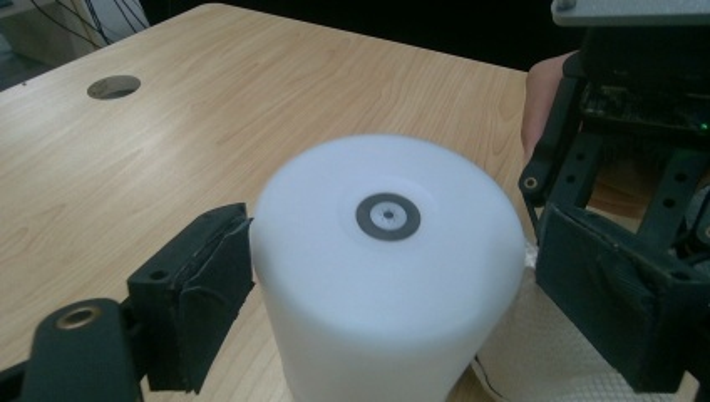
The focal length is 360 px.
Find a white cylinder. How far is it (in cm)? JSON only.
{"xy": [387, 242], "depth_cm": 10.2}
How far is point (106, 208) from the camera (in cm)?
25.7
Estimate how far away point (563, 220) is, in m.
0.082
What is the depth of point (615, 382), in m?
0.125
